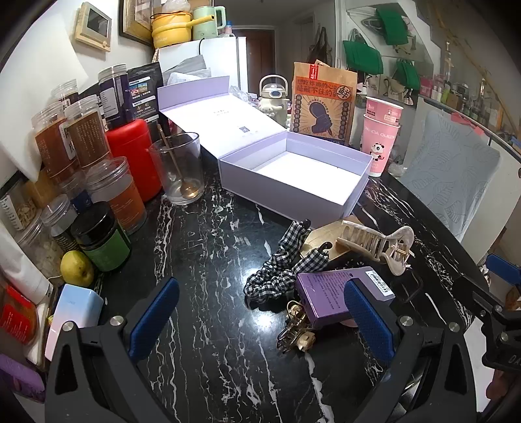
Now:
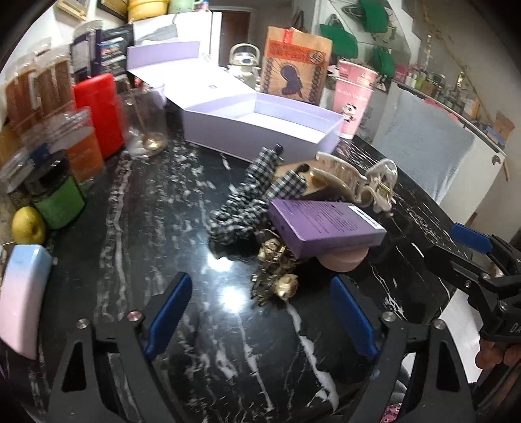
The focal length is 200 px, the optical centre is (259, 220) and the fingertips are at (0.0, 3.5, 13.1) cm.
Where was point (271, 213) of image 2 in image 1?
[297, 285]
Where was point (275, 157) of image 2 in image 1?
[303, 230]
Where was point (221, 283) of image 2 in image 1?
[255, 334]
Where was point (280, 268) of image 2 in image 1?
[301, 328]
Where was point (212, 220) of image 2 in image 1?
[248, 284]
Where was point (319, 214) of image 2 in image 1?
[336, 288]
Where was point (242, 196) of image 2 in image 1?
[274, 264]
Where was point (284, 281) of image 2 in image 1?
[304, 338]
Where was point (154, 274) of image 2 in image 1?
[200, 324]
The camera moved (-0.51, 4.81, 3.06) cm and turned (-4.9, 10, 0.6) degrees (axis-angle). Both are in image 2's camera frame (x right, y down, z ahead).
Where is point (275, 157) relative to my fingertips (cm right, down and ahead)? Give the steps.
Match in image 1: (303, 230)
Lens distortion: small
Corrected for the turn = (303, 230) rotated by (4.9, -10, -0.6) degrees = (267, 213)
Parallax in y = 213 − 157 = 56 px
Pixels from centre = 213 − 220 = -7 px
Depth = (focal length × move down − pixels from centre × move ahead) ÷ parallax = (200 × 4.81 − (-7) × 3.06) ÷ 56 = (962 − (-21.42)) ÷ 56 = 983.42 ÷ 56 = 17.6 cm
Right of the camera ≈ 1.4 cm
Down from the camera ≈ -5.7 cm
From the fingertips = (right, down, depth) − fingertips = (1.4, -5.7, 17.6) − (0.0, 3.5, 13.1) = (1.4, -9.2, 4.5) cm
Between the fingers? no
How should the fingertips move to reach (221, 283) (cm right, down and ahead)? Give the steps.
Match in image 1: (255, 334)
Lens distortion: too large to triangulate
Depth by eye ≈ 14.8 cm
Right of the camera ≈ -2.9 cm
Down from the camera ≈ 4.9 cm
From the fingertips = (right, down, depth) − fingertips = (-2.9, 4.9, 14.8) − (0.0, 3.5, 13.1) = (-2.9, 1.4, 1.7) cm
Between the fingers? no
